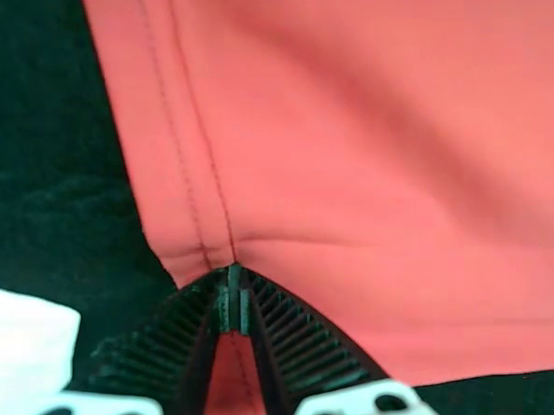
The z-distance from the camera to point (433,358) is 0.155 meters.
The z-distance from the camera to point (511,173) is 0.136 meters.
The z-distance from the camera to point (200,304) is 0.108 meters.
The z-distance from the camera to point (158,263) is 0.141 meters.
The z-distance from the camera to point (532,172) is 0.136 meters.
The z-distance from the camera to point (361,268) is 0.144 meters.
Going straight from point (361,268) to point (158,263) covers 0.068 meters.
The 3D distance between point (200,304) and point (532,172) comes to 0.111 meters.
